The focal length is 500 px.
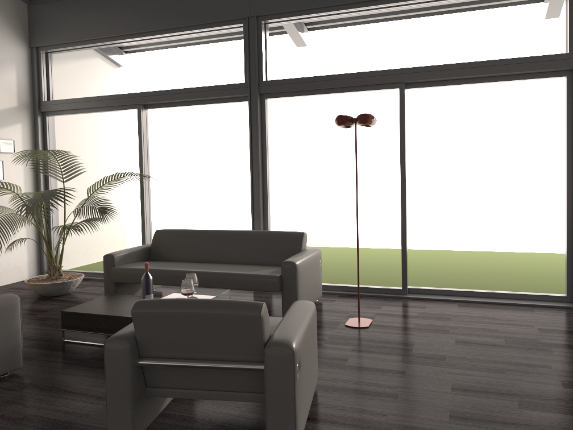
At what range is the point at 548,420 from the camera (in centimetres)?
265

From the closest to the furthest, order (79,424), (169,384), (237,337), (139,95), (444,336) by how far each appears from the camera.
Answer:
(237,337)
(169,384)
(79,424)
(444,336)
(139,95)

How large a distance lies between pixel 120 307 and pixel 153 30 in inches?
138

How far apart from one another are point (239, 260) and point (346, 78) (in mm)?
2219

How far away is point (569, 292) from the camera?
484cm

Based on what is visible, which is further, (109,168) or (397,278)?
(109,168)

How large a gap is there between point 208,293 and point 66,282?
2.29 meters

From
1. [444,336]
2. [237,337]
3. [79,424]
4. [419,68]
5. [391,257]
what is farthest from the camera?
[391,257]

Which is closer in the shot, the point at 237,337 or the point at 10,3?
the point at 237,337

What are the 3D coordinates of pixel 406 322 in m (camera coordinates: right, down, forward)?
(1.03, 0.93, 4.39)

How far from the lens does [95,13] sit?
6.23m

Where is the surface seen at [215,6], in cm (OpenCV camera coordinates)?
(-81, -238, 567)

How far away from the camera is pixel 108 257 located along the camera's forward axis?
5.14 meters

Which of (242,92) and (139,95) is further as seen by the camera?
(139,95)

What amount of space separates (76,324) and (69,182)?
388 cm

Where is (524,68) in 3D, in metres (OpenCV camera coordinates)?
(2.24, -1.38, 4.69)

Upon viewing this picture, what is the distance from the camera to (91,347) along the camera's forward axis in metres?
3.94

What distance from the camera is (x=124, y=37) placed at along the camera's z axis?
616 centimetres

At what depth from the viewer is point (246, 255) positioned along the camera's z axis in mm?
5265

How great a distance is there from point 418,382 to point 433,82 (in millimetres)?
3148

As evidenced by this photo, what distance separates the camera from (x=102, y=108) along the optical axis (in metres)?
6.42

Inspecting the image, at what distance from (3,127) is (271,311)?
13.8 feet

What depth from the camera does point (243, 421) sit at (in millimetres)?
2721
